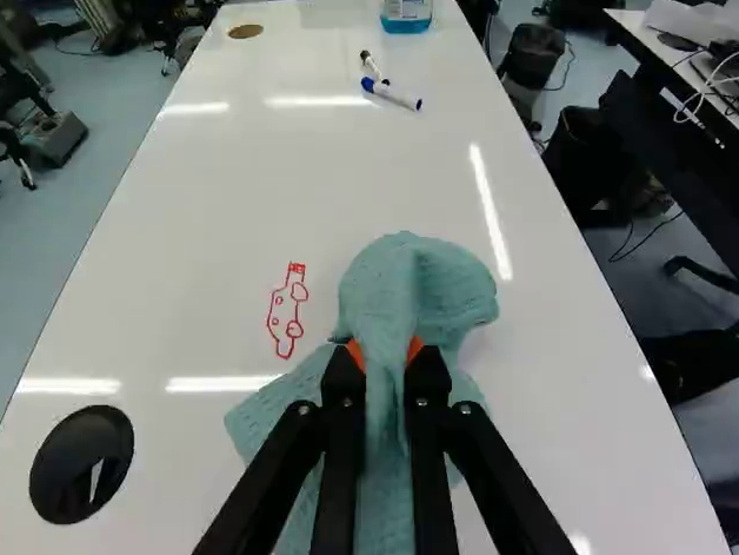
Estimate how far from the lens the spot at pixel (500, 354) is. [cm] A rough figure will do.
around 26cm
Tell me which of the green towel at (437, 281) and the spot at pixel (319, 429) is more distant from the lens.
the green towel at (437, 281)
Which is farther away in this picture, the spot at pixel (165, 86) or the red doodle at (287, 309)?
the spot at pixel (165, 86)
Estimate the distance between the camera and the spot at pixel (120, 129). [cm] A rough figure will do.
around 189cm
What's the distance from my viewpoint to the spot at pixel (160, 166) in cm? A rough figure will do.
around 42cm
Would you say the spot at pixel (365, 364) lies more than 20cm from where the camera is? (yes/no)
no
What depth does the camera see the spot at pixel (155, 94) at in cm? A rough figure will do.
around 210cm
